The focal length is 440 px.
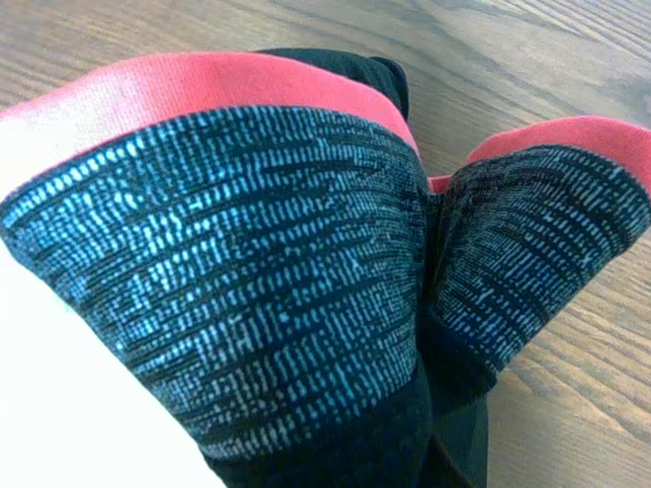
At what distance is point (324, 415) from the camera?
0.204ft

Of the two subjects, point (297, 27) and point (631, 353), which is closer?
point (631, 353)

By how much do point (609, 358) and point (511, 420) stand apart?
0.086 m

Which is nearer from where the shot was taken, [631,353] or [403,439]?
[403,439]

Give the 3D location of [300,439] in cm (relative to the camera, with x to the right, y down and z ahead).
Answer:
(-0.3, 2.7, 6.2)

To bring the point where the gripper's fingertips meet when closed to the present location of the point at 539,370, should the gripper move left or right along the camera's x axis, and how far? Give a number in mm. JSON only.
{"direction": "right", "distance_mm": 146}

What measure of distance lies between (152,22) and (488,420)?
0.395m

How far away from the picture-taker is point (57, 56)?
13.94 inches

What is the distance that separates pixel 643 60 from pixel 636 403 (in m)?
0.276

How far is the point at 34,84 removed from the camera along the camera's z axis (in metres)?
0.349

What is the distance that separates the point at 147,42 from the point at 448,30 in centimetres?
24.0

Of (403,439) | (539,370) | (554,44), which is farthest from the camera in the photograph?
(554,44)

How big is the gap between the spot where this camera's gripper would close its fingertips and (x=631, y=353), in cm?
30.3

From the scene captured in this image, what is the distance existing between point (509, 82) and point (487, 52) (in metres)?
0.031

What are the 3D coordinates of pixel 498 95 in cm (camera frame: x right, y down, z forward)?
(13.8, -11.9, 34.2)

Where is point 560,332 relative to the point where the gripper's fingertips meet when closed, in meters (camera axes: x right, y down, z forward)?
(0.164, 0.031, 0.211)

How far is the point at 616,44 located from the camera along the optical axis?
348mm

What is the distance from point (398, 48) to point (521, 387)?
276 millimetres

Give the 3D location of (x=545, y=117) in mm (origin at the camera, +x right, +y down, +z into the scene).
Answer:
(176, -101, 337)

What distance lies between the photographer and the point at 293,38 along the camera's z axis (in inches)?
13.93

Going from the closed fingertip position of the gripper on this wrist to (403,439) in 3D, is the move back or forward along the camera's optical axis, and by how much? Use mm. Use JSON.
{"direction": "back", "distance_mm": 33}

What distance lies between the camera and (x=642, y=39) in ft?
1.143

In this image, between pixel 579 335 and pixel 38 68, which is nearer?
pixel 579 335

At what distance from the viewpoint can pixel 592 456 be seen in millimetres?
290

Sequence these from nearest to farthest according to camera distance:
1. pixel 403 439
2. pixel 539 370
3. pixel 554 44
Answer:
pixel 403 439 → pixel 539 370 → pixel 554 44

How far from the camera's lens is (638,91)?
1.115 feet

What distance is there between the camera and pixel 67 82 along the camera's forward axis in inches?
13.69
